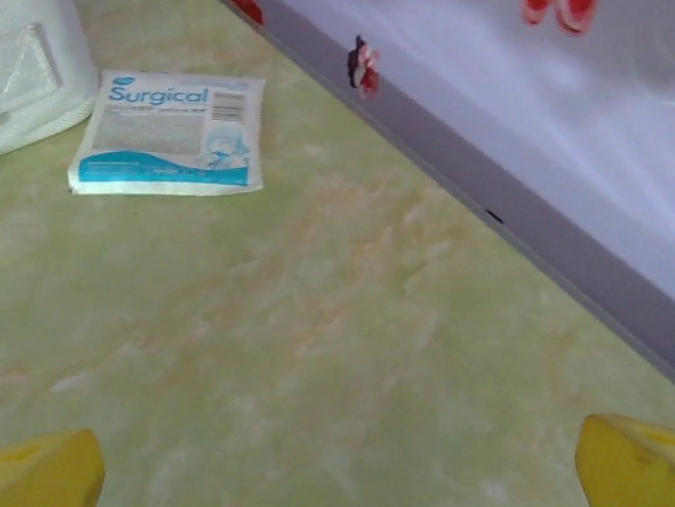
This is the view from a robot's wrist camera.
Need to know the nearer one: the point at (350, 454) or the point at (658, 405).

point at (350, 454)

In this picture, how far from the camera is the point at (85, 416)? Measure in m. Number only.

0.175

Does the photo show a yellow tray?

no

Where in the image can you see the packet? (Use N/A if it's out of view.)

(168, 134)

